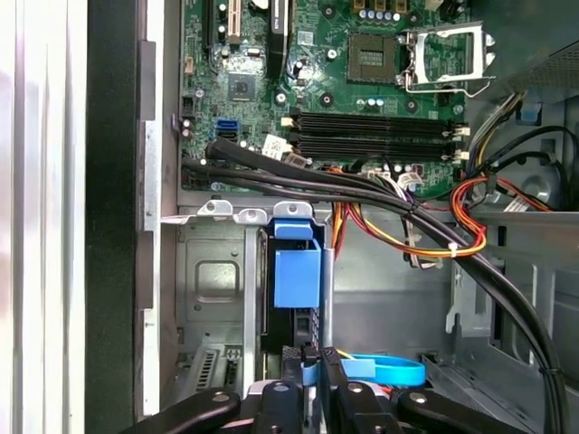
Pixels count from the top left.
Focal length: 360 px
Pixel x=103, y=315 appears at a camera distance of 5 inches.
By my estimate, pixel x=208, y=271 is 12 inches from the camera.
By my estimate, the motherboard @ x=344, y=81 is 12 inches from the camera.
Pixel x=184, y=416 has a depth from the camera of 4 inches.
